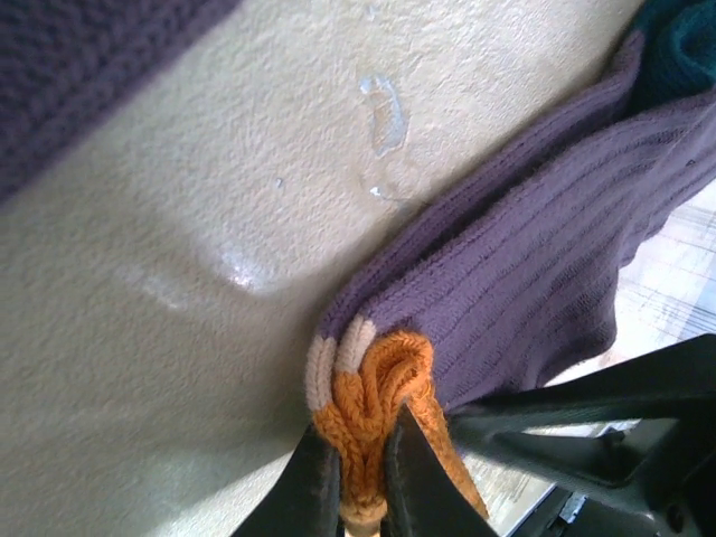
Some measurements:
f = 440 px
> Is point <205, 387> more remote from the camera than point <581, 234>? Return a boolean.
false
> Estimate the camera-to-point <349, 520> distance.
0.074 meters
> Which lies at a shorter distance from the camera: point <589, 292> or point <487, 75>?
point <487, 75>
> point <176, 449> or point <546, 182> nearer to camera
point <176, 449>
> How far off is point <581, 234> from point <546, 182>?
0.037 meters
